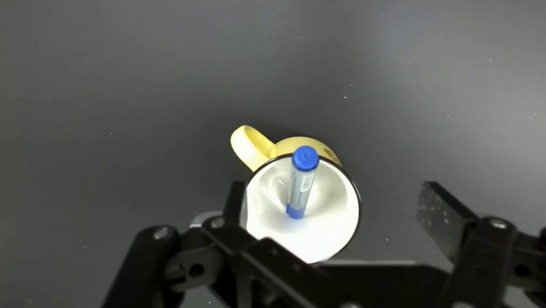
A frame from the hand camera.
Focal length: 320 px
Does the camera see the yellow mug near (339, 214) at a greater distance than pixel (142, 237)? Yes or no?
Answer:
yes
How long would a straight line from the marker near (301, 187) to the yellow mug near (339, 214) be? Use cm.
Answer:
approx. 3.9 centimeters
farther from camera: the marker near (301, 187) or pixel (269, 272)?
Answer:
the marker near (301, 187)
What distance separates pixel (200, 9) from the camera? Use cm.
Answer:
approx. 29.6 centimeters
